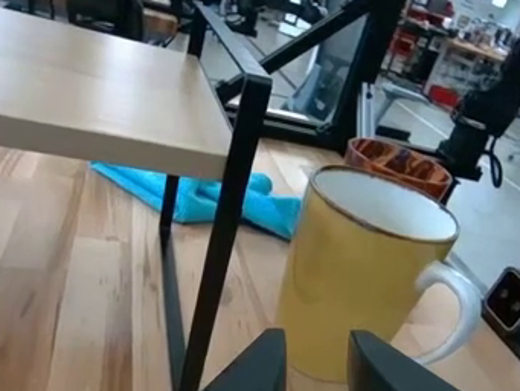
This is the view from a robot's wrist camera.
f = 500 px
<question>how much further forward from the gripper tips to the mug</question>
<answer>Approx. 162 millimetres.</answer>
<question>To grab the mug, do I steer left or right?</question>
<answer>Right.</answer>
